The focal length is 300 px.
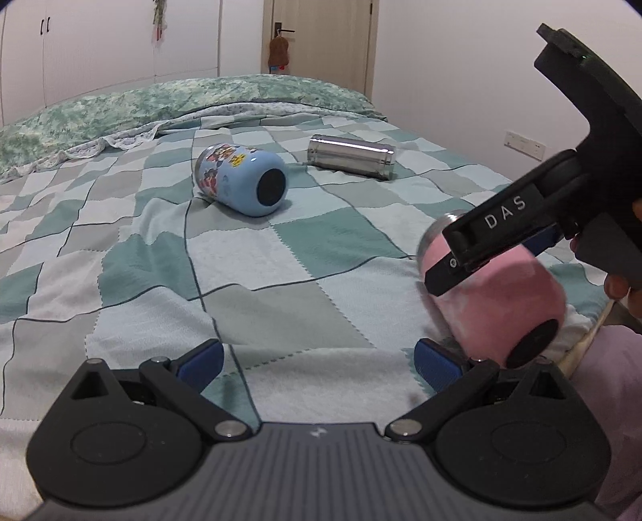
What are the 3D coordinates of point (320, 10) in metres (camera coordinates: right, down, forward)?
(0.002, -1.824, 1.544)

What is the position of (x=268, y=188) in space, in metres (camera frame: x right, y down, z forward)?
(-0.058, -0.088, 0.324)

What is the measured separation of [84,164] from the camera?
534 millimetres

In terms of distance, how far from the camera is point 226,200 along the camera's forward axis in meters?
0.323

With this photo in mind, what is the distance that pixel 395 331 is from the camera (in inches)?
8.08

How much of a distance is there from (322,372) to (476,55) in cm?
185.8

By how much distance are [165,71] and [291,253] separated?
193.0cm

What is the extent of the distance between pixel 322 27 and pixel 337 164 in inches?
75.48

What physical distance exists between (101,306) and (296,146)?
1.723 feet

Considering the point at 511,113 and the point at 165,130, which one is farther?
the point at 511,113

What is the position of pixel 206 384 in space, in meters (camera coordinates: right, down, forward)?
(-0.049, 0.050, 0.117)

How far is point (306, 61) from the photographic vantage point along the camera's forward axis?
1.759 meters

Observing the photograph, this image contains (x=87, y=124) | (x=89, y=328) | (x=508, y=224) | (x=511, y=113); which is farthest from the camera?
(x=511, y=113)

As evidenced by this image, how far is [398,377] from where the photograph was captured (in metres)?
0.168

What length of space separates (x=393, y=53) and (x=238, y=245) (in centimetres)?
224.1

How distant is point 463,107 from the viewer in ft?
4.747

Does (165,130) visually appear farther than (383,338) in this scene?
Yes

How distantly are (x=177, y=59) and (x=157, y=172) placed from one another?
1615 mm

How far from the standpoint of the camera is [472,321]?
16.4 centimetres

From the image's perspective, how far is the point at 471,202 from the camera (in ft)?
1.351

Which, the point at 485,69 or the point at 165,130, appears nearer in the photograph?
the point at 165,130

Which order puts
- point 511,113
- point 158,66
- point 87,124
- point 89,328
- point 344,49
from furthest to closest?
point 344,49, point 158,66, point 511,113, point 87,124, point 89,328

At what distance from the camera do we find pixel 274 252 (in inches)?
10.91
